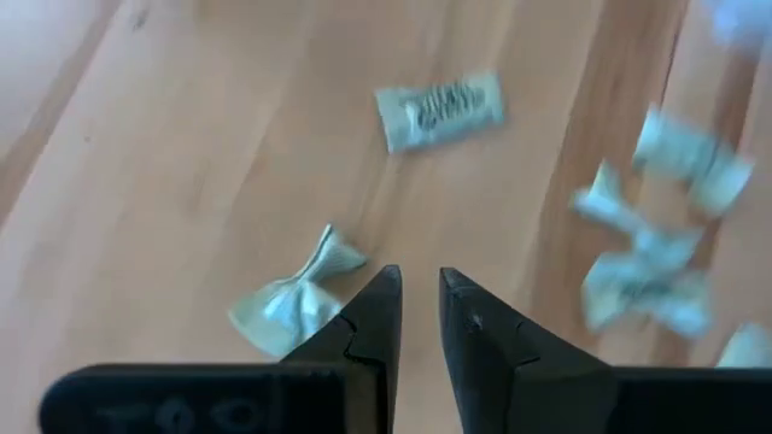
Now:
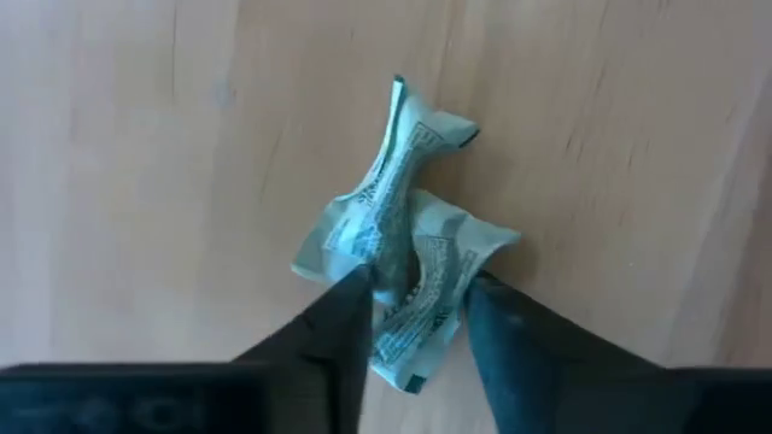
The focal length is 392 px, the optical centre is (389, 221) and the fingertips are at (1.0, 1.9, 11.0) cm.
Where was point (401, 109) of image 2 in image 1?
[329, 240]
